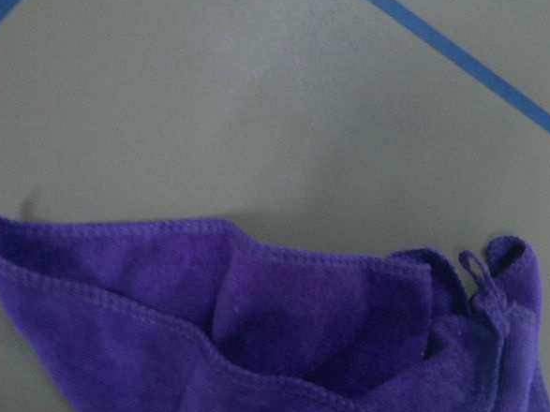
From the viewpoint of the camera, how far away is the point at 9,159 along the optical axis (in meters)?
0.182

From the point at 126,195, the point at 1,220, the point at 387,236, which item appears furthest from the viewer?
the point at 387,236

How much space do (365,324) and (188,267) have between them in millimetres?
80

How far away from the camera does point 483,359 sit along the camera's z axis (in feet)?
0.553

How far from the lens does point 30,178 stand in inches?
7.18

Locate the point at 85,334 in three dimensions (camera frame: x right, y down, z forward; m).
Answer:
(-0.074, 0.051, 0.171)

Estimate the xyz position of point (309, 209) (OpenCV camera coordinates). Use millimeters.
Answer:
(17, 2, 206)

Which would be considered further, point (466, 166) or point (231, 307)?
point (466, 166)

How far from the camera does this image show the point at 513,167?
233 millimetres

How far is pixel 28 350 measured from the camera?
0.175m

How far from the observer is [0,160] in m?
0.181

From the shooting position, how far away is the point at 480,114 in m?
0.232

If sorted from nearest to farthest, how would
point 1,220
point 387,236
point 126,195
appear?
1. point 1,220
2. point 126,195
3. point 387,236

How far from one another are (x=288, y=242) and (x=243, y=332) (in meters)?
0.049

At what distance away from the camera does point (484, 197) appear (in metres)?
0.227

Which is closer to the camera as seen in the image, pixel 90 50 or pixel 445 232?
pixel 90 50

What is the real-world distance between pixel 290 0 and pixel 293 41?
2.2cm

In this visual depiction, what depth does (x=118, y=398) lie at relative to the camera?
0.173m

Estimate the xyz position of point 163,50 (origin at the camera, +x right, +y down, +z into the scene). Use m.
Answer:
(-0.052, -0.072, 0.201)

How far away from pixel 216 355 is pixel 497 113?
0.629 feet

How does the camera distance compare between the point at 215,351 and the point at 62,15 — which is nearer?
the point at 215,351

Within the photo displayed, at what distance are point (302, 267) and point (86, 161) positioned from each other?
0.339ft

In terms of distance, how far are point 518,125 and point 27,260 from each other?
0.250 meters
